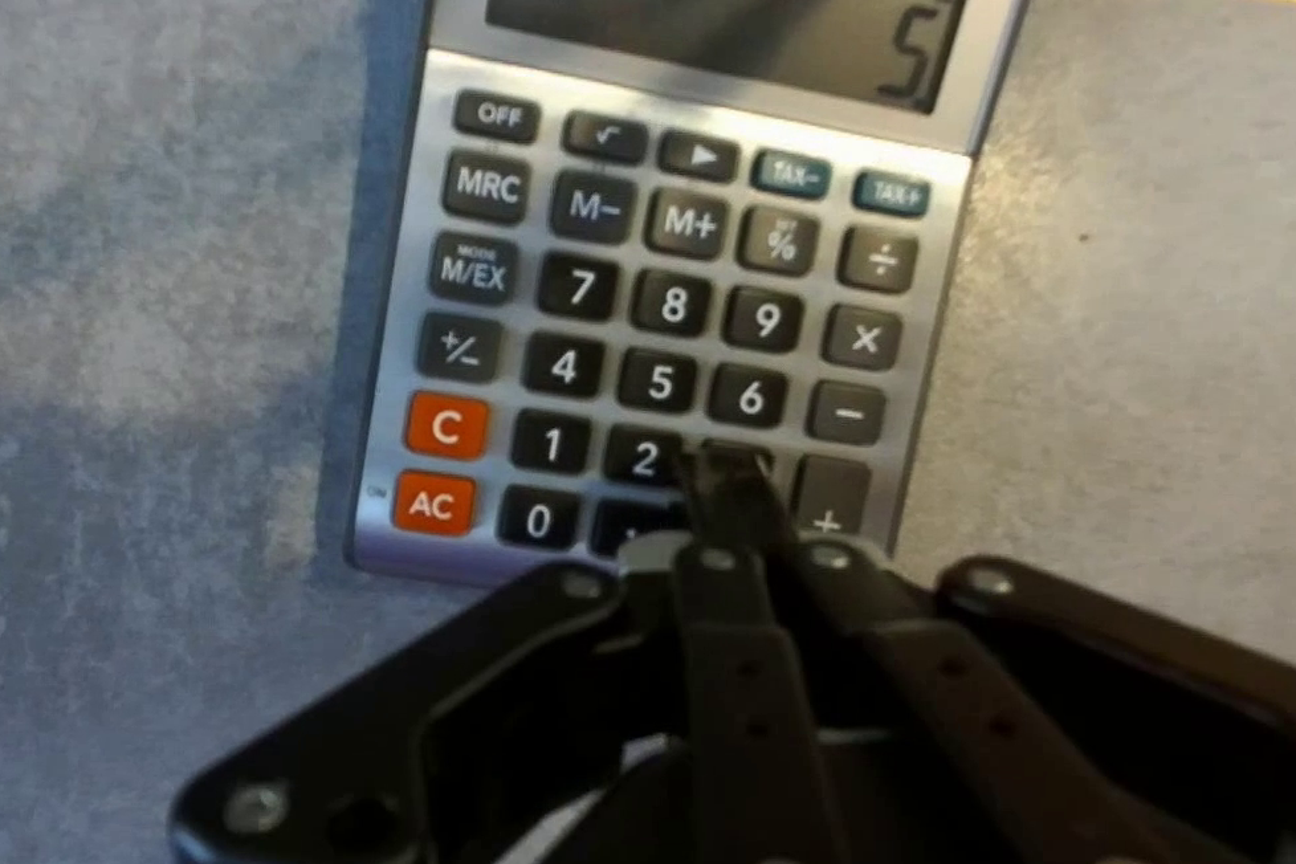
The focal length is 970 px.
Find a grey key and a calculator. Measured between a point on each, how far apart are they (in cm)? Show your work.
Grey key: at (460, 337), depth ≈ 17.2 cm
Calculator: at (708, 92), depth ≈ 17.0 cm
Difference in the image plane ≈ 6.1 cm
Depth difference = 17.2 − 17.0 = 0.2 cm
Straight-line distance = √(difference in the image plane² + depth difference²) = √(6.1² + 0.2²) = 6.1 cm
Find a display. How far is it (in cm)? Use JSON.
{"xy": [730, 3], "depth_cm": 16.7}
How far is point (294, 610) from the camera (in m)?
0.187
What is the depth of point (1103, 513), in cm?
20.4
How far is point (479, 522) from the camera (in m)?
0.178
